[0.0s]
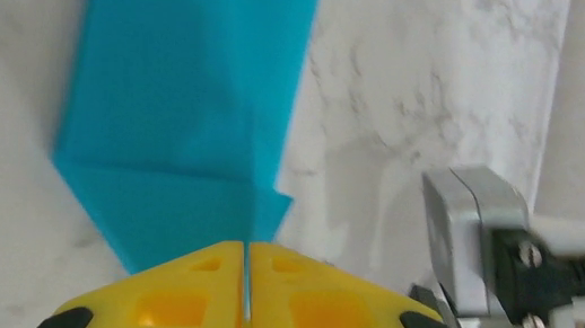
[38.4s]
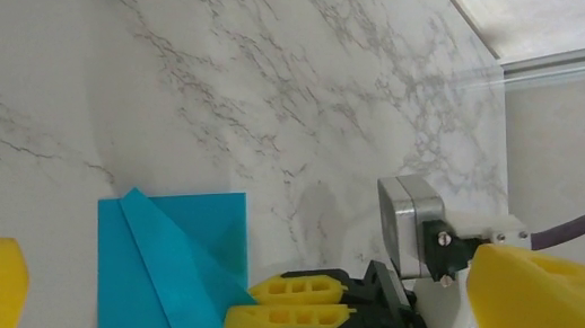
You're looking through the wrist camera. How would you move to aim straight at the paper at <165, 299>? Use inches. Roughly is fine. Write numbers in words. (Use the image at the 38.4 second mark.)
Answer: Two inches to the left and five inches down
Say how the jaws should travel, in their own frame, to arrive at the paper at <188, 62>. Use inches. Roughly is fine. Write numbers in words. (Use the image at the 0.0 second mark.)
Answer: One inch to the left, one inch up and three inches forward
